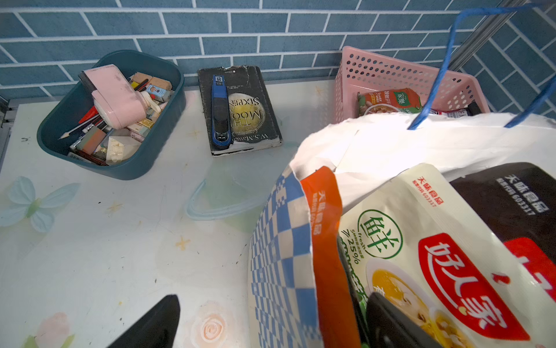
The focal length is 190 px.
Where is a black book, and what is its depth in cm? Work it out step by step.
Location: (255, 131)
Edges: (204, 113), (270, 102)
Size in the image = sqrt((270 - 204)^2 + (113 - 102)^2) = 67 px
Real size: about 14.5 cm
Distance = focal length * real size / size in the image = 190 * 14.5 / 67 = 41.1 cm
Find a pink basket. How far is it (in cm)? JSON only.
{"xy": [369, 71], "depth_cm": 49.3}
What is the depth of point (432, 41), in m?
0.537
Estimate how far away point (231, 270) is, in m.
0.319
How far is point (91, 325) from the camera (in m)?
0.271
